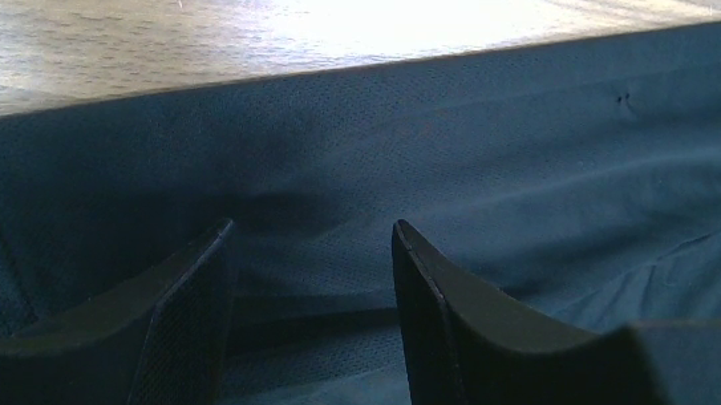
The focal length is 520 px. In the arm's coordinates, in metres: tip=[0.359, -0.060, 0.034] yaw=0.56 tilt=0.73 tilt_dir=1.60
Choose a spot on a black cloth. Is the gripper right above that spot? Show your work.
Black cloth: at (579, 173)
Going straight down, the gripper lands at: (284, 206)
Error right in the image ≈ 0.130 m
Error up in the image ≈ -0.003 m
Image right, in the arm's axes = (cos(yaw), sin(yaw)) = (cos(0.56), sin(0.56)) = (0.847, 0.531)
Image up, in the arm's axes = (-sin(yaw), cos(yaw)) = (-0.531, 0.847)
Move = error right × image right + error up × image up = 0.130 × (0.847, 0.531) + (-0.003) × (-0.531, 0.847) = (0.112, 0.066) m
Goal = tip + move = (0.359, -0.060) + (0.112, 0.066) = (0.471, 0.006) m
Distance to move = √(0.112² + 0.066²) = 0.130 m
Lined up (within 0.02 m)? 0.130 ≥ 0.02, so no
